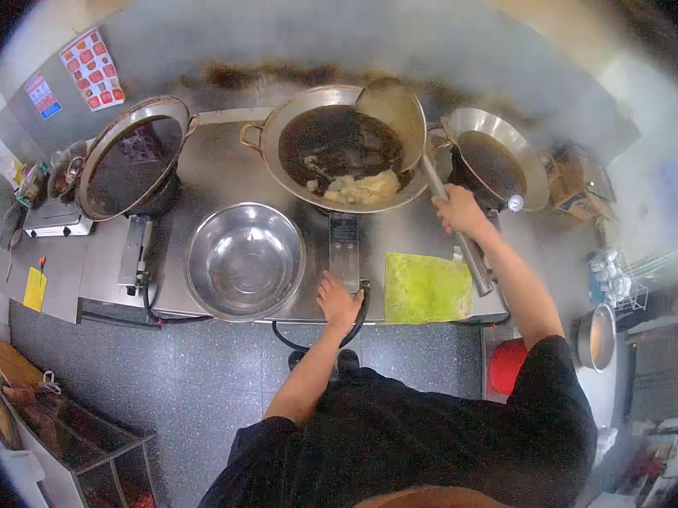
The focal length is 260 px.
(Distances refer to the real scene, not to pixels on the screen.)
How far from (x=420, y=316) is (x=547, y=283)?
75.6 centimetres

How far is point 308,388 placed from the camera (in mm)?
437

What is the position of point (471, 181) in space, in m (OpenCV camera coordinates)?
(0.450, -0.251, 0.786)

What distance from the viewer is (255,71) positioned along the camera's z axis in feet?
2.565

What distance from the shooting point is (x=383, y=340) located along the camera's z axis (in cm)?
154.1

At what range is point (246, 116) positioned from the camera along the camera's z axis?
855 millimetres

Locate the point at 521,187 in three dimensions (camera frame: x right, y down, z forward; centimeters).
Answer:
(67.1, -24.8, 76.7)

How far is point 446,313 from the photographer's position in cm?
76.8

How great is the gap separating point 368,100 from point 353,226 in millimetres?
414

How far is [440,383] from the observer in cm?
144.9

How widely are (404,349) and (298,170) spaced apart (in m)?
1.302

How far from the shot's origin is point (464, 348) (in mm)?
1564

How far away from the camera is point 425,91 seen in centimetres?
79.7

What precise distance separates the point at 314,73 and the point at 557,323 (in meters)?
0.970

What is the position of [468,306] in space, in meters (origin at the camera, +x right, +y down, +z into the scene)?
(0.438, 0.178, 0.796)

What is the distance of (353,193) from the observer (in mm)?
641

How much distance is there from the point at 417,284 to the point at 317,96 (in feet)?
2.215

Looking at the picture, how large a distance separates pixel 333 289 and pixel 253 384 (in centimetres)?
107.2
